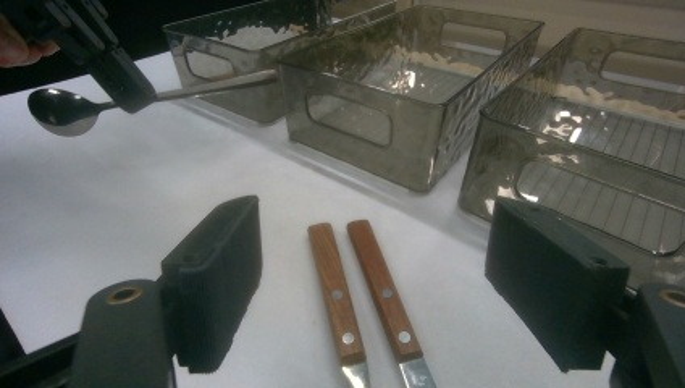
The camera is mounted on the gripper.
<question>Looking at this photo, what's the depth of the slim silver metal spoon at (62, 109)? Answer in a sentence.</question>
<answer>Relative to the camera, the slim silver metal spoon at (62, 109) sits at a depth of 25.9 cm.</answer>
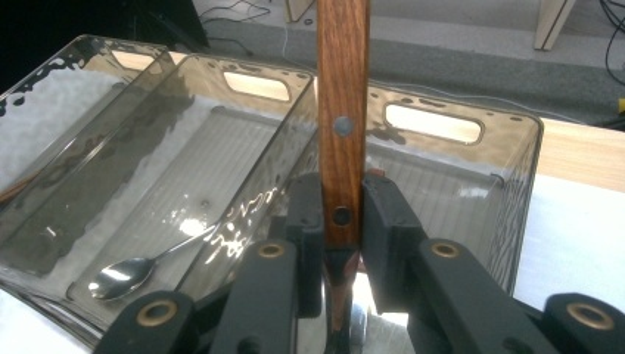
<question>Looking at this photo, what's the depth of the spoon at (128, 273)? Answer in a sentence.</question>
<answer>Relative to the camera, the spoon at (128, 273) sits at a depth of 28.2 cm.</answer>
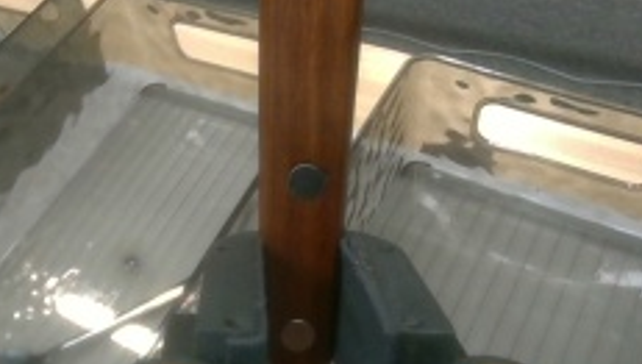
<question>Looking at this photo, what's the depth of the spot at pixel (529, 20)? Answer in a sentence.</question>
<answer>Relative to the camera, the spot at pixel (529, 20) sits at a depth of 163.3 cm.</answer>
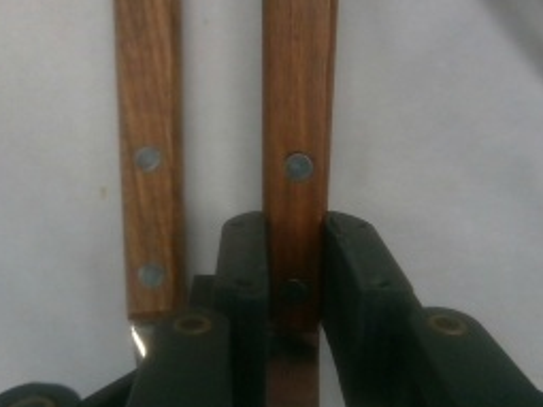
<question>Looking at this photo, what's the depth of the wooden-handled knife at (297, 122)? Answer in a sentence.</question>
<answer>Relative to the camera, the wooden-handled knife at (297, 122) sits at a depth of 8.1 cm.</answer>
